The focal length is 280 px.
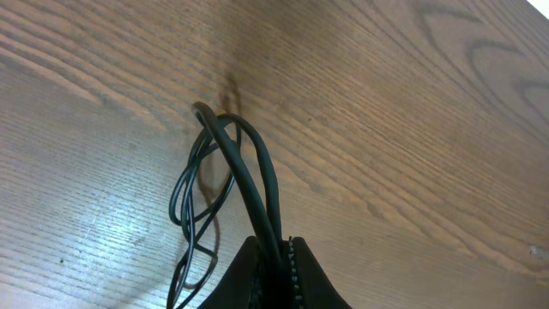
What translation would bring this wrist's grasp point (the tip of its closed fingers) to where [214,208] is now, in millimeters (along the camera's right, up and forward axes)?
(-63, -21, 190)

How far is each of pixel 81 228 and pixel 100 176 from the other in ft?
0.169

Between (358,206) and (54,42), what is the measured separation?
341mm

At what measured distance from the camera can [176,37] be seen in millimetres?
260

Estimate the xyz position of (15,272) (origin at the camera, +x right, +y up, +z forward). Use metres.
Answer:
(-0.229, -0.103, 0.242)

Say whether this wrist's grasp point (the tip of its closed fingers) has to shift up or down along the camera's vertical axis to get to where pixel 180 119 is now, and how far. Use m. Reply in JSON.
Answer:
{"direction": "up", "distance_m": 0.068}

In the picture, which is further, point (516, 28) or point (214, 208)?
point (516, 28)

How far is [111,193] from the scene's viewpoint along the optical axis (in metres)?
0.258

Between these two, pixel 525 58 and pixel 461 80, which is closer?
pixel 461 80

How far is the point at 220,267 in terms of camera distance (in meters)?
0.293

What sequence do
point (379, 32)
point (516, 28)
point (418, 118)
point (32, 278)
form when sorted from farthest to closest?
point (516, 28), point (418, 118), point (379, 32), point (32, 278)

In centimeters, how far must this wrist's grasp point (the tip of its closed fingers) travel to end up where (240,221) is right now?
20.6

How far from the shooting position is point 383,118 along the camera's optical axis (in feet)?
1.088

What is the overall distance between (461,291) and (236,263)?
456 mm

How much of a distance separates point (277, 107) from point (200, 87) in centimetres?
8.0

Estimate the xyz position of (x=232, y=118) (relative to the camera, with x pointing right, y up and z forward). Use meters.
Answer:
(-0.044, 0.036, 0.277)

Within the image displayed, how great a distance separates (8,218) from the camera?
0.237 m

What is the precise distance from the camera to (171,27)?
258 millimetres

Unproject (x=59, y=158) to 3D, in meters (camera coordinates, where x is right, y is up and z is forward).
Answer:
(-0.191, -0.003, 0.243)

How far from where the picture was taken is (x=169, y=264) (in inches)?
10.96

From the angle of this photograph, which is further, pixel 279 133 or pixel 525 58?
pixel 525 58

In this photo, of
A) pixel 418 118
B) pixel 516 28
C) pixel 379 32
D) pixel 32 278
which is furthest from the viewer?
pixel 516 28

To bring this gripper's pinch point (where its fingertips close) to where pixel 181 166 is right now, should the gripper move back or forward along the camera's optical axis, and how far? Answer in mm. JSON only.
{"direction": "forward", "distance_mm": 177}

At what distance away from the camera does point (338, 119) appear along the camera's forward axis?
315 mm

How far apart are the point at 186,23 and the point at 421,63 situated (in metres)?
0.274

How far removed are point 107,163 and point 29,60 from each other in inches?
4.07

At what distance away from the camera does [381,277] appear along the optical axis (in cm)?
35.4
